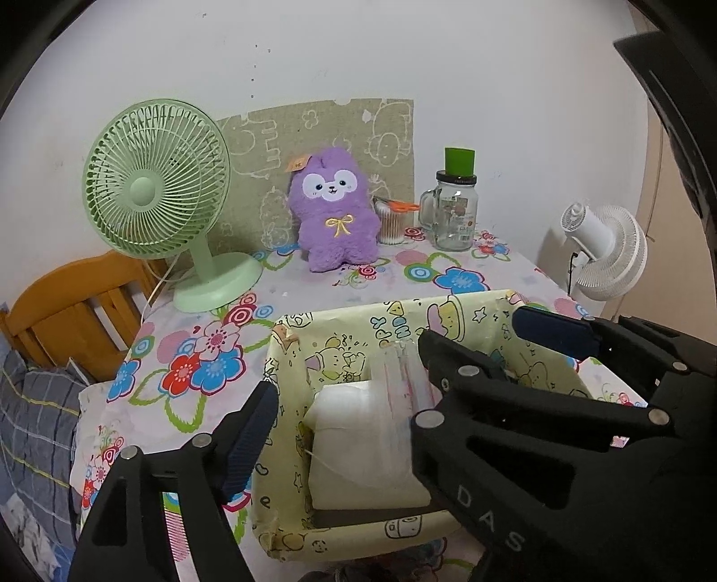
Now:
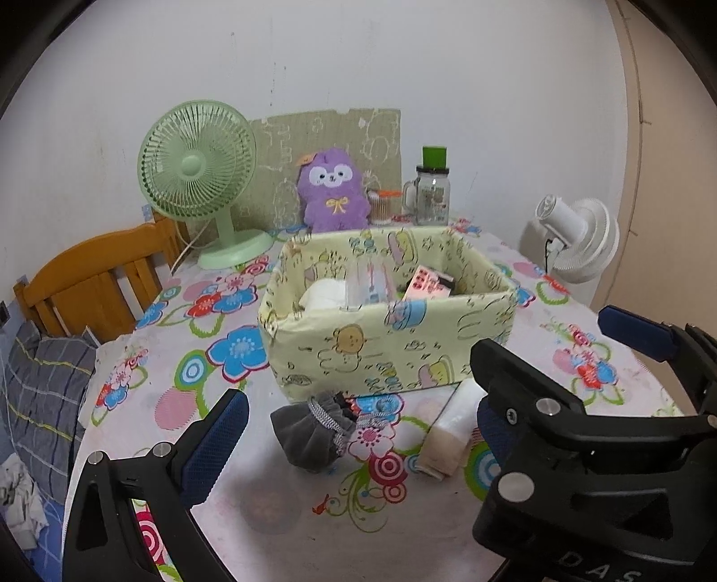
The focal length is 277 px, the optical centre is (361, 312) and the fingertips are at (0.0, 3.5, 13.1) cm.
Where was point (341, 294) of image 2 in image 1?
[364, 409]
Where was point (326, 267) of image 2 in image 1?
[335, 354]
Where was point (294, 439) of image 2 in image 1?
out of view
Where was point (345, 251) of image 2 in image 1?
[364, 334]
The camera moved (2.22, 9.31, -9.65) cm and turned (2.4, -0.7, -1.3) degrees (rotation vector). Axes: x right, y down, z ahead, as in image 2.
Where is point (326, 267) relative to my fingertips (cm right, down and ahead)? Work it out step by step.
In image 1: (335, 354)
Lens distortion: small
Corrected for the turn = (335, 354) rotated by (-2.4, 0.7, 1.3) degrees = (337, 365)
Disparity in y = 365 - 267 = 98 px
Pixels from centre = 365 - 312 = 53 px
Depth = (focal length · move down - pixels from centre · move ahead) / disparity = (277 · 9.31 - 53 · (-9.65)) / 98 = (2578.87 - (-511.45)) / 98 = 3090.32 / 98 = 31.5 cm
Right of the camera ≈ -4.1 cm
Down from the camera ≈ -5.3 cm
Offset = (right, down, depth) - fingertips = (-4.1, -5.3, 31.5) - (0.0, 3.5, 13.1) = (-4.1, -8.8, 18.4) cm
Would the fingertips close on that exact spot? no
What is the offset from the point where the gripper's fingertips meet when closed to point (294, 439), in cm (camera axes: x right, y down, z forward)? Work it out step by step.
In image 1: out of view, so can't triangulate
Depth ≈ 17.2 cm
Right of the camera ≈ -4.6 cm
Down from the camera ≈ 8.8 cm
Offset = (right, down, depth) - fingertips = (-4.6, 8.8, 17.2) - (0.0, 3.5, 13.1) = (-4.6, 5.3, 4.1) cm
Would the fingertips close on that exact spot? no
